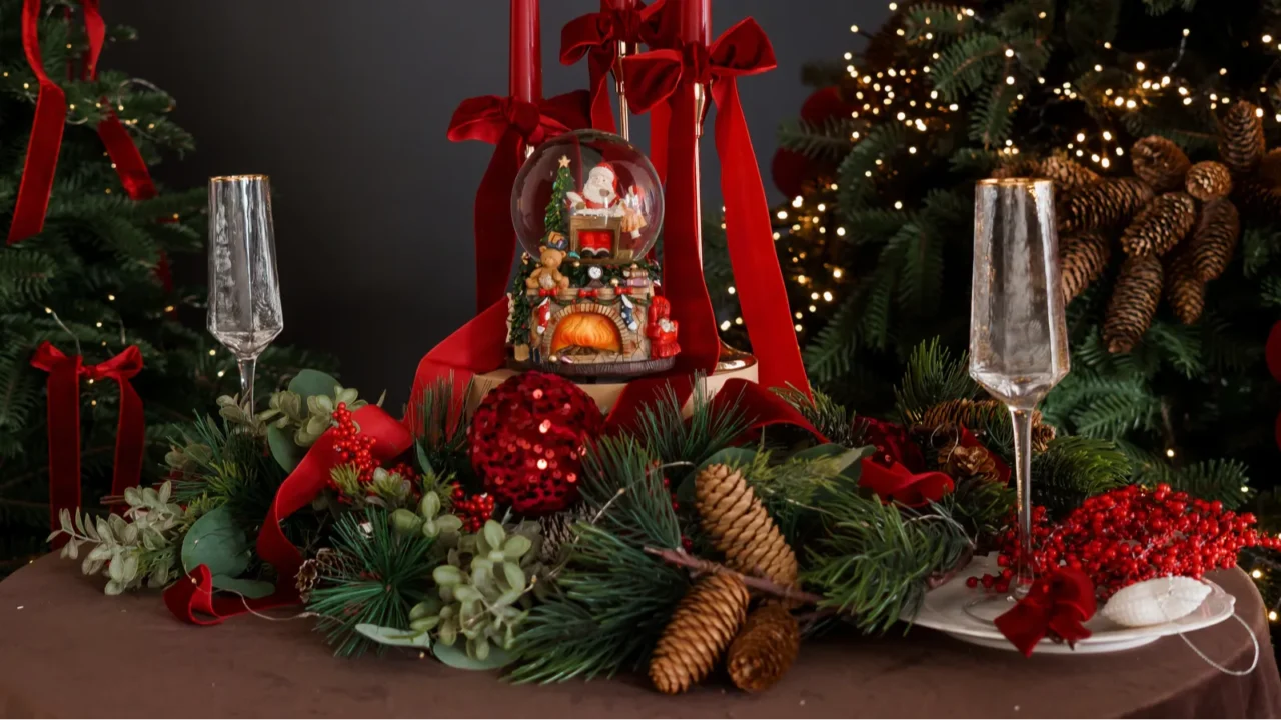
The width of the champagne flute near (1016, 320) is 5.1 centimetres.
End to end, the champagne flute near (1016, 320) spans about 23.2 centimetres.
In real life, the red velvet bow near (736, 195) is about 24.9 centimetres long.
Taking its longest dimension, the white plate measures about 17.9 centimetres.
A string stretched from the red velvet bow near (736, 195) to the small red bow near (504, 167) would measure 17.3 centimetres.
